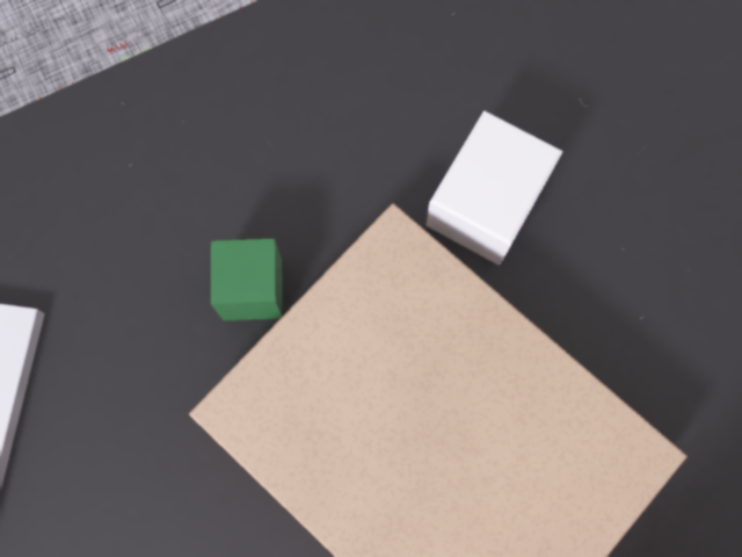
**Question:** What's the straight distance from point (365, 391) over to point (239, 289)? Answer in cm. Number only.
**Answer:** 7

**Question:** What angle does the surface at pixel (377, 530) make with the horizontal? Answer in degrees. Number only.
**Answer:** 0

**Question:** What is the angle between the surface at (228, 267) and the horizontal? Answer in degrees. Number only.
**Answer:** 0

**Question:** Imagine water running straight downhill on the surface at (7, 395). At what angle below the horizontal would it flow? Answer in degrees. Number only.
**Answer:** 1

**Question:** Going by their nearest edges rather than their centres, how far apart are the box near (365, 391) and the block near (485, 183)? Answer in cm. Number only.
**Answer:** 1

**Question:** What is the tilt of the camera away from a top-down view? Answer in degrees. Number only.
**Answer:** 15

